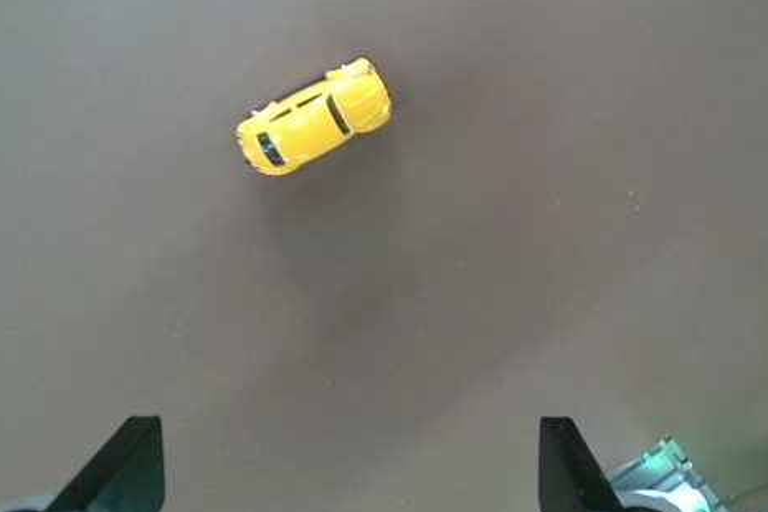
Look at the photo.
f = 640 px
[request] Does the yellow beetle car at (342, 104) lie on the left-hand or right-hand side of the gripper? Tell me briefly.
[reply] From what I can see, left.
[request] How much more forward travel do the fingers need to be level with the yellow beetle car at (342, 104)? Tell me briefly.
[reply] About 26.7 cm, forward only.
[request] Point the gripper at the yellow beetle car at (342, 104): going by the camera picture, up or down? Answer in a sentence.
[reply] That's a move up.
